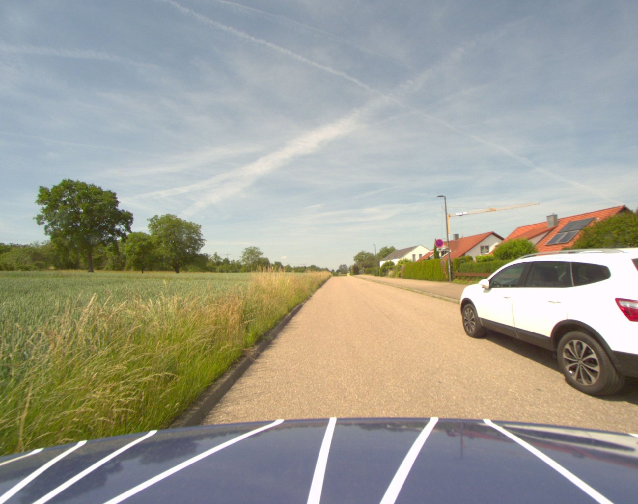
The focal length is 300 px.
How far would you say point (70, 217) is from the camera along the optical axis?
63852mm

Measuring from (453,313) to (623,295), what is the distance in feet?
23.1

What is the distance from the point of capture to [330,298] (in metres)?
16.7

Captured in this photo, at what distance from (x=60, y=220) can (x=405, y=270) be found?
67883 millimetres

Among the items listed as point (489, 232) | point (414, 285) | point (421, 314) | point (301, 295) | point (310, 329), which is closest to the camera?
point (310, 329)

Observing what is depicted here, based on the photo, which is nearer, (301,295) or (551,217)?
(301,295)

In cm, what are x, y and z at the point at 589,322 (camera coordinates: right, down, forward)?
(294, 76, 306)

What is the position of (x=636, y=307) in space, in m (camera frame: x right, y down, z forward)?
(3.05, 0.53, 2.70)

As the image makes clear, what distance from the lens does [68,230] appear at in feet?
226

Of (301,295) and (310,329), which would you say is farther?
(301,295)

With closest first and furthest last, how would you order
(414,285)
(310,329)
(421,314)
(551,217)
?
1. (310,329)
2. (421,314)
3. (414,285)
4. (551,217)

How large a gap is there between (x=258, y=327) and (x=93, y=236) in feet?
240

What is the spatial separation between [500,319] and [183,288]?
9.81m

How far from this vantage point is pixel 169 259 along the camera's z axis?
74.4 meters

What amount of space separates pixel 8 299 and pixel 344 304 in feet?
36.1

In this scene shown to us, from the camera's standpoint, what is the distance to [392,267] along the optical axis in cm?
4748

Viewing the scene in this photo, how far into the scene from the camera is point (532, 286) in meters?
4.20

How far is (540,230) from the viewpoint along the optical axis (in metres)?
32.5

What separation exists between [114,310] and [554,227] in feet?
127

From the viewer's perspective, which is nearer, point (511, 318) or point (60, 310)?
point (511, 318)

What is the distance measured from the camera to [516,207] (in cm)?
7332

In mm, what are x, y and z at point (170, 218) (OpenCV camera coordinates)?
(-35204, -7856, 74420)

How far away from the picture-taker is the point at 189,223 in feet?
254
